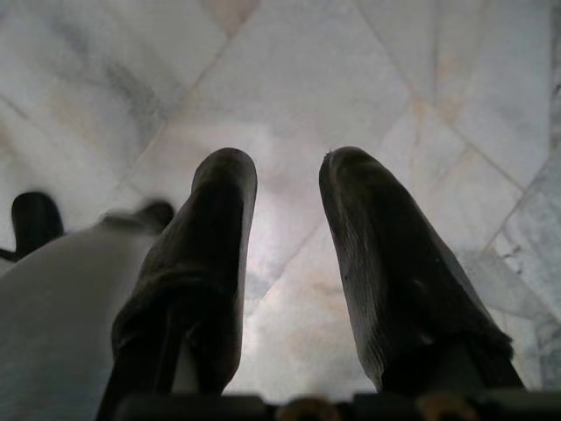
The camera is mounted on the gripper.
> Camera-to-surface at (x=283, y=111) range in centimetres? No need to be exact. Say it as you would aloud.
sixty-four centimetres
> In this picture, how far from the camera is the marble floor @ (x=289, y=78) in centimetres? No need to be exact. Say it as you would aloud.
sixty-four centimetres
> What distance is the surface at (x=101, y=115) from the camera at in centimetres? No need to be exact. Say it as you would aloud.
sixty centimetres
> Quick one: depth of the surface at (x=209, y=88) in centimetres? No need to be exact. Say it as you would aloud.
sixty-two centimetres
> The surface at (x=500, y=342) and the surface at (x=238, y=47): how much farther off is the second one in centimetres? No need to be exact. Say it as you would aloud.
fifty-five centimetres
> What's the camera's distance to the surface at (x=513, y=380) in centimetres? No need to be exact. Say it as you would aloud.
seven centimetres
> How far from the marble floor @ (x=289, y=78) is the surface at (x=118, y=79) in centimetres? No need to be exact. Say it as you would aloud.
twenty-nine centimetres
